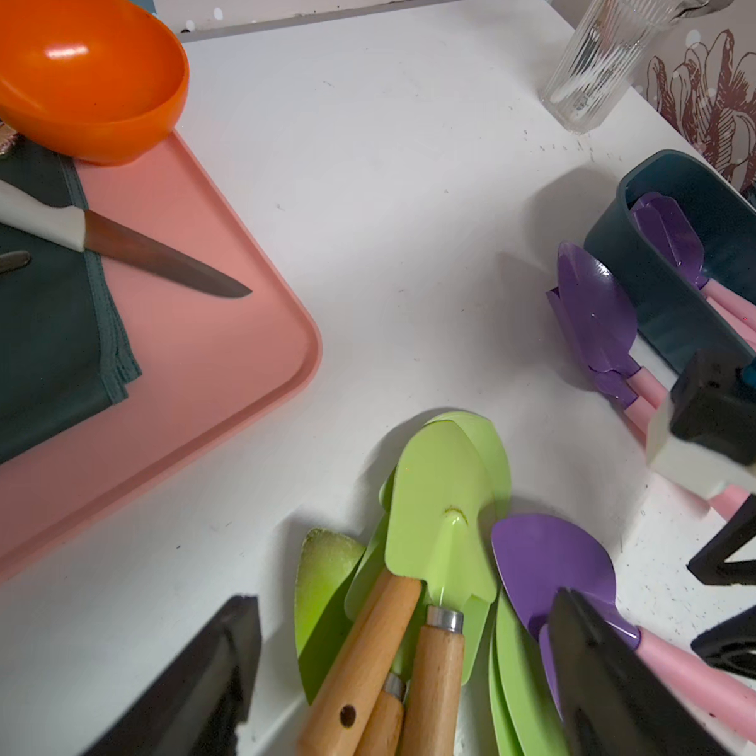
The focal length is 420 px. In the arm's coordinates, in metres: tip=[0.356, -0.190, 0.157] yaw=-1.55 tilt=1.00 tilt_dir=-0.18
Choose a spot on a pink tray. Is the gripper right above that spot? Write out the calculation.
Pink tray: pixel (227, 355)
Spot straight below the gripper: (326, 613)
Offset right in the picture ≈ -0.069 m
Offset up in the picture ≈ 0.127 m
Picture right, in the arm's axes = (cos(yaw), sin(yaw)) = (cos(-1.55), sin(-1.55)) = (0.021, -1.000)
Picture up, in the arm's axes = (-sin(yaw), cos(yaw)) = (1.000, 0.021)
Move = offset right × picture right + offset up × picture up = -0.069 × (0.021, -1.000) + 0.127 × (1.000, 0.021) = (0.126, 0.072) m
Goal = tip + move = (0.356, -0.190) + (0.126, 0.072) = (0.482, -0.118) m
Distance to move = √(0.126² + 0.072²) = 0.145 m
Lined up (within 0.02 m)? 0.145 ≥ 0.02, so no
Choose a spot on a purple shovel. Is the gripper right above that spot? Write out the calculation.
Purple shovel: pixel (550, 557)
Spot straight below the gripper: (326, 613)
Offset right in the picture ≈ 0.124 m
Offset up in the picture ≈ 0.026 m
Picture right, in the arm's axes = (cos(yaw), sin(yaw)) = (cos(-1.55), sin(-1.55)) = (0.021, -1.000)
Picture up, in the arm's axes = (-sin(yaw), cos(yaw)) = (1.000, 0.021)
Move = offset right × picture right + offset up × picture up = 0.124 × (0.021, -1.000) + 0.026 × (1.000, 0.021) = (0.029, -0.123) m
Goal = tip + move = (0.356, -0.190) + (0.029, -0.123) = (0.385, -0.313) m
Distance to move = √(0.029² + (-0.123)²) = 0.126 m
Lined up (within 0.02 m)? 0.126 ≥ 0.02, so no
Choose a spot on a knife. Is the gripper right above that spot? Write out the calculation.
Knife: pixel (71, 227)
Spot straight below the gripper: (326, 613)
Offset right in the picture ≈ -0.162 m
Offset up in the picture ≈ 0.182 m
Picture right, in the arm's axes = (cos(yaw), sin(yaw)) = (cos(-1.55), sin(-1.55)) = (0.021, -1.000)
Picture up, in the arm's axes = (-sin(yaw), cos(yaw)) = (1.000, 0.021)
Move = offset right × picture right + offset up × picture up = -0.162 × (0.021, -1.000) + 0.182 × (1.000, 0.021) = (0.179, 0.166) m
Goal = tip + move = (0.356, -0.190) + (0.179, 0.166) = (0.535, -0.024) m
Distance to move = √(0.179² + 0.166²) = 0.244 m
Lined up (within 0.02 m)? 0.244 ≥ 0.02, so no
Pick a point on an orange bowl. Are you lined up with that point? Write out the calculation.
Orange bowl: pixel (75, 69)
Spot straight below the gripper: (326, 613)
Offset right in the picture ≈ -0.186 m
Offset up in the picture ≈ 0.283 m
Picture right, in the arm's axes = (cos(yaw), sin(yaw)) = (cos(-1.55), sin(-1.55)) = (0.021, -1.000)
Picture up, in the arm's axes = (-sin(yaw), cos(yaw)) = (1.000, 0.021)
Move = offset right × picture right + offset up × picture up = -0.186 × (0.021, -1.000) + 0.283 × (1.000, 0.021) = (0.279, 0.192) m
Goal = tip + move = (0.356, -0.190) + (0.279, 0.192) = (0.635, 0.002) m
Distance to move = √(0.279² + 0.192²) = 0.339 m
Lined up (within 0.02 m)? 0.339 ≥ 0.02, so no
